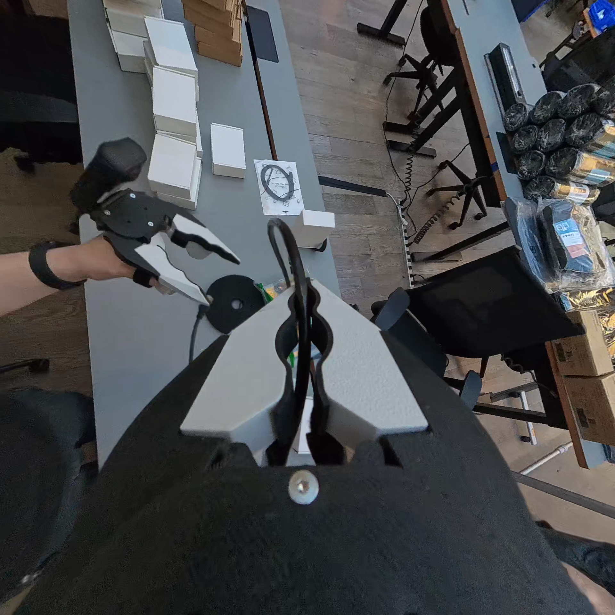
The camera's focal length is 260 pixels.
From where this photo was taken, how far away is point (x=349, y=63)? It's 2301 mm away.
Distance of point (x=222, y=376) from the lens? Close to 79 mm.
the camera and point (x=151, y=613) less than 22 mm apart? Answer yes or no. No.
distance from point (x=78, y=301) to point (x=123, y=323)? The distance is about 863 mm.
